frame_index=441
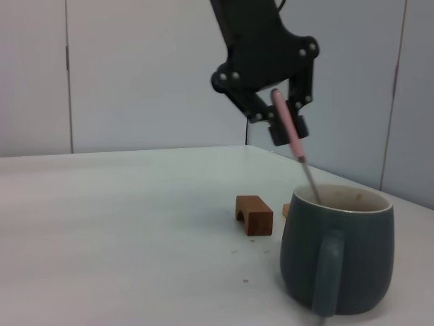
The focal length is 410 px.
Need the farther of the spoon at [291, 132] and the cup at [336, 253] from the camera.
The spoon is more distant.
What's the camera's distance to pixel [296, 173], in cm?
I'd say 77.5 cm.
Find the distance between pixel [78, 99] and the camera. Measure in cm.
About 82.1 cm.
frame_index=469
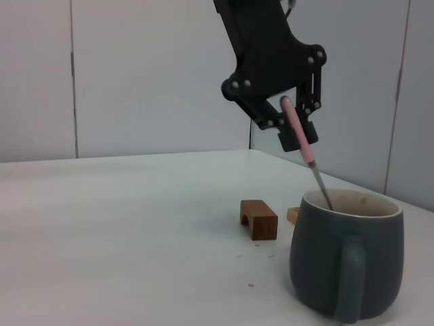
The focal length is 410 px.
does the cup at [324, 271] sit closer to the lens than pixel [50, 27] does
Yes.
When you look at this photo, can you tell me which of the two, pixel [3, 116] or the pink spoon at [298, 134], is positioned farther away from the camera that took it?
Pixel [3, 116] sits farther back.
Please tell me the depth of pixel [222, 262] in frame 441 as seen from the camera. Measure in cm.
The depth is 41.0 cm.
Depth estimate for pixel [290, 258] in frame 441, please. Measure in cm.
34.2 cm or so.
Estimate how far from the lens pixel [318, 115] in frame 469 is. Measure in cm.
Depth: 82.0 cm.
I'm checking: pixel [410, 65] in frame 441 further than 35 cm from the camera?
Yes.
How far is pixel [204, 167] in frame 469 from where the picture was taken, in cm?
The camera is 81.2 cm from pixel [204, 167] in frame 469.
